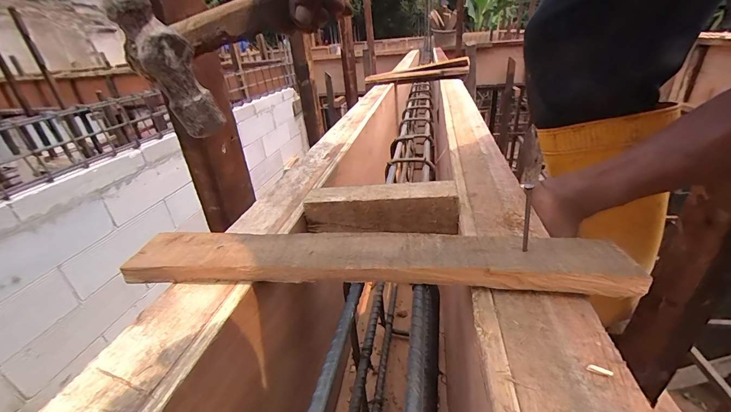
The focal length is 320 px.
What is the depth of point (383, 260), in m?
0.217
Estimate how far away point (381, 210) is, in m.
0.303
